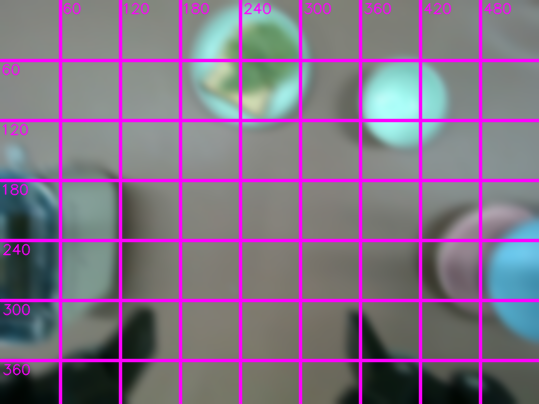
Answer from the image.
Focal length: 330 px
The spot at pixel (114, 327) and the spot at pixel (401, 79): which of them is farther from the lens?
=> The spot at pixel (114, 327).
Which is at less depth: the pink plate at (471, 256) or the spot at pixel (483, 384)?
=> The spot at pixel (483, 384).
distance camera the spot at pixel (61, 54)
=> 57.7 cm.
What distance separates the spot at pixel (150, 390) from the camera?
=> 65.0 cm.
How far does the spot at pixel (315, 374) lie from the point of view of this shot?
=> 63.5 cm.
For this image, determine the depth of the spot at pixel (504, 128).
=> 57.1 cm.
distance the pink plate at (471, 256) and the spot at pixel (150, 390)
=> 66.5 cm.
